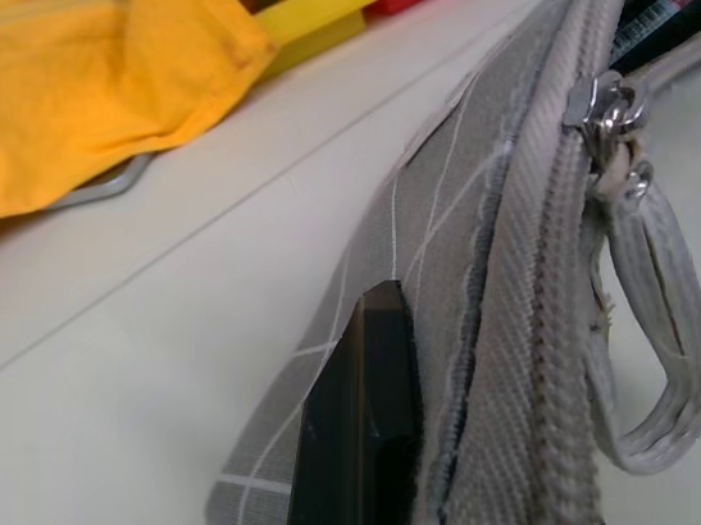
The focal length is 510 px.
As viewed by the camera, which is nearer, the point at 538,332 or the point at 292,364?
the point at 538,332

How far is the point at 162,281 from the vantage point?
0.741ft

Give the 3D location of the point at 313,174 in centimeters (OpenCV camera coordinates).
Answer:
(-1.8, -4.4, 25.3)

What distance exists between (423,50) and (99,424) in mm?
277

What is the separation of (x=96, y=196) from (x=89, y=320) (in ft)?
0.369

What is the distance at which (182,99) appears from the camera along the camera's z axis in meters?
0.325

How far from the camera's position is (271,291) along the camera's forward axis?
19.5cm

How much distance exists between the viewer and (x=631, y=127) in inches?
2.59

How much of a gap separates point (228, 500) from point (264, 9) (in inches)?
13.51

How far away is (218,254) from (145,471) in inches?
4.07

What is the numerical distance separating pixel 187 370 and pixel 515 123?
14.3cm

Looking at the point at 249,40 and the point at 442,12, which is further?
the point at 442,12

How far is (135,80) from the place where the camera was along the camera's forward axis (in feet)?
1.069

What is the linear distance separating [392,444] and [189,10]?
32.1 cm

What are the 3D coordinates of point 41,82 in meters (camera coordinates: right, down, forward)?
(-0.189, -0.111, 0.311)

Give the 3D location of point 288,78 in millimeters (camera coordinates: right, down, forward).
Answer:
(-43, -129, 355)

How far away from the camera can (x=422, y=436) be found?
61mm

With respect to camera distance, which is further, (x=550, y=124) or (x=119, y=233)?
(x=119, y=233)

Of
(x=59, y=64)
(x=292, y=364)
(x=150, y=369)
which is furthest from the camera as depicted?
(x=59, y=64)

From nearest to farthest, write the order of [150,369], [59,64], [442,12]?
1. [150,369]
2. [59,64]
3. [442,12]

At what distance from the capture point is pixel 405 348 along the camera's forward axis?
7.0 centimetres

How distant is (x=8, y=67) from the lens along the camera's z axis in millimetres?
301

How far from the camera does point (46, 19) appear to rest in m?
0.310
